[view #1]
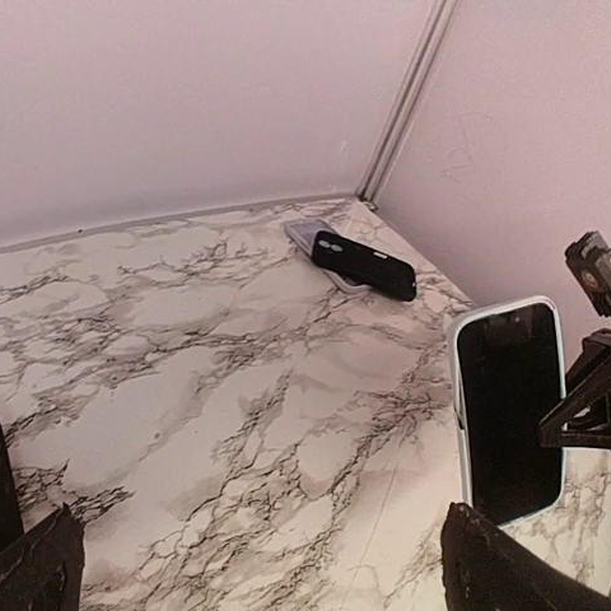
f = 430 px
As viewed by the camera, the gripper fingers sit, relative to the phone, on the left.
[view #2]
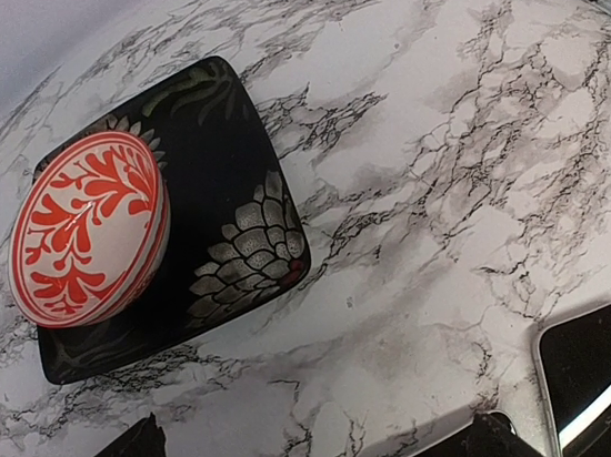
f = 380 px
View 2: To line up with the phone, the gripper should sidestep right.
